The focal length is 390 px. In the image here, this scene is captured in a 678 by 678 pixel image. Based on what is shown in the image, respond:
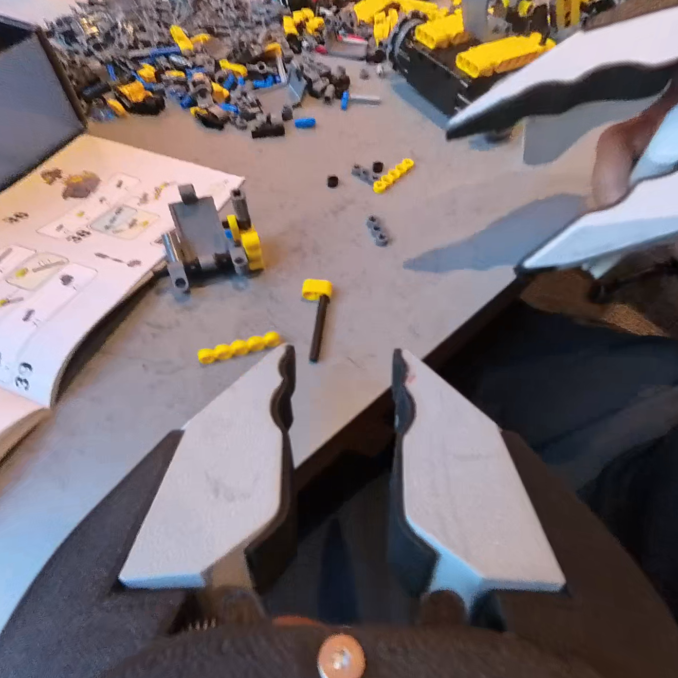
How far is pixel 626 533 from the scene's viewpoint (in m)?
0.171

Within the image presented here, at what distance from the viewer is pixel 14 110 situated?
25.9 cm

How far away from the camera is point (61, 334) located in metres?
0.182

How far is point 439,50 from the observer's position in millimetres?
314

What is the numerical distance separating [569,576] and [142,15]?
1.675ft

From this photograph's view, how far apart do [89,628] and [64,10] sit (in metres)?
0.558

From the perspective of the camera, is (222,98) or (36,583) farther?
(222,98)

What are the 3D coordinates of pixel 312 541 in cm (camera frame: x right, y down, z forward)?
(-1.1, 9.1, 16.2)

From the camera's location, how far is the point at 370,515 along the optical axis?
0.173m

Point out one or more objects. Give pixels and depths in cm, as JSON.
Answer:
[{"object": "short yellow beam", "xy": [238, 348], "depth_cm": 18.9}, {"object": "open instruction booklet", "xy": [5, 274], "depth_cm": 20.4}]

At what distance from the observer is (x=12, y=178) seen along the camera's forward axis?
10.56 inches

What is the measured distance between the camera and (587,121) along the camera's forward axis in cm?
20.1

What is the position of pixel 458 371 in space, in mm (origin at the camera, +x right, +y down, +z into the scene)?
(95, 29, 307)

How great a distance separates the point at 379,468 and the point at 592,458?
0.138 m

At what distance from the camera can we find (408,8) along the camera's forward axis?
0.425 m

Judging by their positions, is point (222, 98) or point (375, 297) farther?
point (222, 98)

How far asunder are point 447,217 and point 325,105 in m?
0.150

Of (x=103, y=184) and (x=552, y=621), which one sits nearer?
(x=552, y=621)
